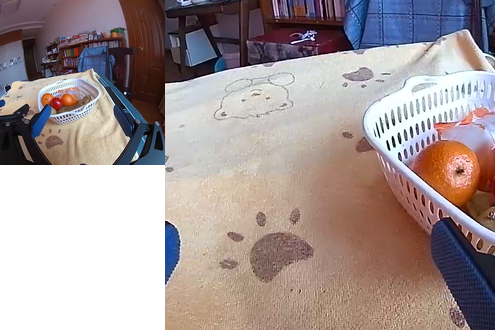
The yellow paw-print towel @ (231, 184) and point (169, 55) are 166.1 in apart.
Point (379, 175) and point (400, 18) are 41.3 in apart.
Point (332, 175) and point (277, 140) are 3.1 in apart.
